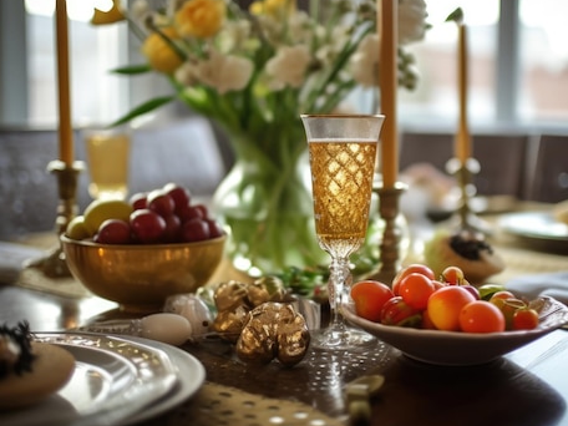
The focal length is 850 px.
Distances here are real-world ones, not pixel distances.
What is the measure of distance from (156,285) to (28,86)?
238 centimetres

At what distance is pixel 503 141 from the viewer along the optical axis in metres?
2.84

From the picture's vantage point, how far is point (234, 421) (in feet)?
2.55

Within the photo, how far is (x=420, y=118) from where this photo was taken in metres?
4.86

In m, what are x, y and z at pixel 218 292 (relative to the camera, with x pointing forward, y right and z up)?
(1.12, -0.09, -0.10)

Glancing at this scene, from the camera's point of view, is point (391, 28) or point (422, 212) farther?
point (422, 212)

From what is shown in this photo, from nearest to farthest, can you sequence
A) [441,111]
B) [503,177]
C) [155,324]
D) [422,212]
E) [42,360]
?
[42,360] < [155,324] < [422,212] < [503,177] < [441,111]

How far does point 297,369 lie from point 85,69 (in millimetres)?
3099

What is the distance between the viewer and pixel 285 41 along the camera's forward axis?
148 cm

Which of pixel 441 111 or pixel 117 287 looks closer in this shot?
pixel 117 287

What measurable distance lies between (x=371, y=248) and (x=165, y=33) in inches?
20.7

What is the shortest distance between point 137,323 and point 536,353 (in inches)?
18.7

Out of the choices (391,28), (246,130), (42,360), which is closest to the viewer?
(42,360)

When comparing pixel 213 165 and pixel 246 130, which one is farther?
pixel 213 165

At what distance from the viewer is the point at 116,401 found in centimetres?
76

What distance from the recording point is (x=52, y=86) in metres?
3.54

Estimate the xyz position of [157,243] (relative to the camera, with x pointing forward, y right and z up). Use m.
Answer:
(1.19, -0.18, -0.04)

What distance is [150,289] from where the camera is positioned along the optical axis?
1191mm

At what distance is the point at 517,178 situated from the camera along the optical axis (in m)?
2.80

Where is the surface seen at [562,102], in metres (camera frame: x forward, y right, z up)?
(4.50, 1.48, 0.59)

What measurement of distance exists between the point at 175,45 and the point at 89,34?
2.46m

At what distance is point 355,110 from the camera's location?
74.5 inches

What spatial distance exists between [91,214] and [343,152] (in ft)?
1.37
